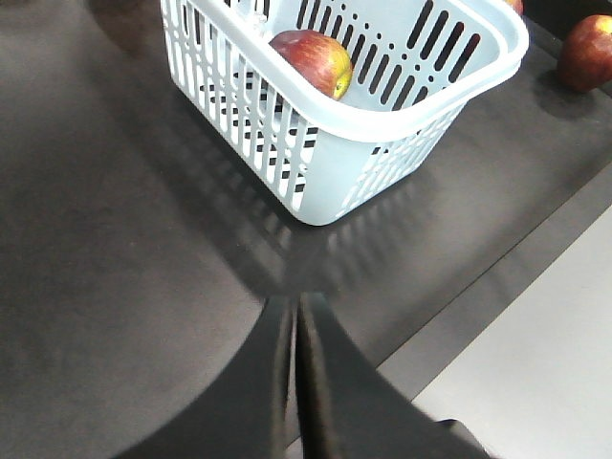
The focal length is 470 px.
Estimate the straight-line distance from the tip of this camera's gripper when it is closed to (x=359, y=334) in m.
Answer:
0.240

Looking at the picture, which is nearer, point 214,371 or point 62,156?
point 214,371

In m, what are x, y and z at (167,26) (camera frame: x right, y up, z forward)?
(-0.106, 0.152, 0.395)

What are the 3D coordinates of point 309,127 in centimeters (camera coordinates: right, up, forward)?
(0.9, 5.2, 30.3)

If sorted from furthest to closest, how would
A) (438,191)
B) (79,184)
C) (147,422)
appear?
(438,191)
(79,184)
(147,422)

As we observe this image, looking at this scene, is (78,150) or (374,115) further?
(78,150)

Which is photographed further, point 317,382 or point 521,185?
point 521,185

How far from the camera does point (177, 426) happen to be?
0.212 ft

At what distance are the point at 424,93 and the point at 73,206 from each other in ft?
1.142

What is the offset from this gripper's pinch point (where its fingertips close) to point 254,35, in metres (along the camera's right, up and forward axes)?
(-0.025, 0.134, 0.164)

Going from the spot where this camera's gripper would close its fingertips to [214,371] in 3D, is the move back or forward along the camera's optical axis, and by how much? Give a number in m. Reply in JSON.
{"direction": "forward", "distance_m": 0.191}

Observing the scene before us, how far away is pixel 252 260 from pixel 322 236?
0.063 meters

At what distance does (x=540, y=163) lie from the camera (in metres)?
0.488

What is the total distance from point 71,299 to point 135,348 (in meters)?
0.057

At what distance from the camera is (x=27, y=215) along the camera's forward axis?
1.162ft

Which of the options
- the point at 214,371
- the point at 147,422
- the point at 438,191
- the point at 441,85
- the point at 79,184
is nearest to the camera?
the point at 147,422

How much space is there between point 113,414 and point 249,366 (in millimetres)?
247

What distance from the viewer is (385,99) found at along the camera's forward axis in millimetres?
476

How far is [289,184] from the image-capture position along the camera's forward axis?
1.174 ft

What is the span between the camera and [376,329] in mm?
352

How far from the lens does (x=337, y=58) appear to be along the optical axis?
1.369 feet

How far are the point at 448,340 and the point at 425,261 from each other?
0.071m

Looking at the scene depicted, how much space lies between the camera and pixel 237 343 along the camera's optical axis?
0.325m

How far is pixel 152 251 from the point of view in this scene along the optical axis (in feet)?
1.164

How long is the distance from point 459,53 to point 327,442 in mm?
379

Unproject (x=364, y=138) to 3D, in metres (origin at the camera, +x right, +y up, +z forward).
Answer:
(0.040, 0.041, 0.272)

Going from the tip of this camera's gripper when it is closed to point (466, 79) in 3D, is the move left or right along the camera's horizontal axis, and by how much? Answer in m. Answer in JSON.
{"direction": "right", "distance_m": 0.109}
